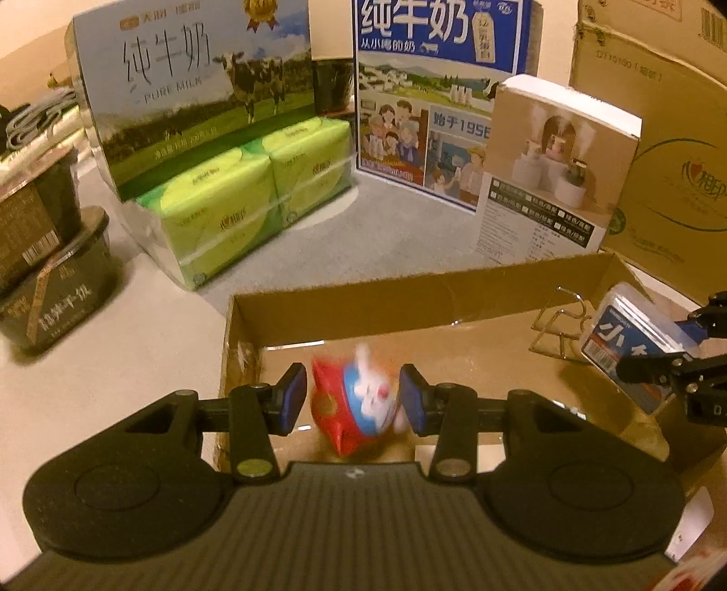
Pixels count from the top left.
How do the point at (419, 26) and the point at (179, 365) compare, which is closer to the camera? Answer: The point at (179, 365)
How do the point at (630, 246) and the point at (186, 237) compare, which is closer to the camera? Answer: The point at (186, 237)
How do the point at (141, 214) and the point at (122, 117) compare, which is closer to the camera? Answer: The point at (122, 117)
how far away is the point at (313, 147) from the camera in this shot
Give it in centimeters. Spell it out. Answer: Thirty-six centimetres
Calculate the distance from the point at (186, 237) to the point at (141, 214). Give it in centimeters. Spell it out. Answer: Seven centimetres
